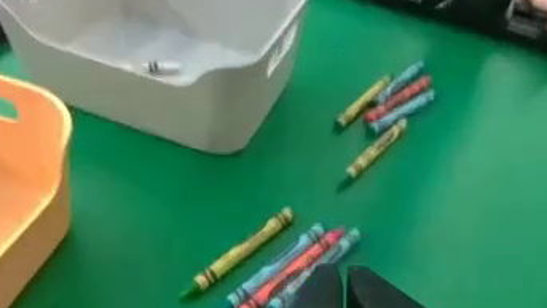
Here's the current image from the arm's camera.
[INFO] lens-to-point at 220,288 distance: 291 mm
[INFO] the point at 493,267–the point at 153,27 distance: 339 mm
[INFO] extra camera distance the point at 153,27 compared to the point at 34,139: 172 mm
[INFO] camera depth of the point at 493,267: 316 mm
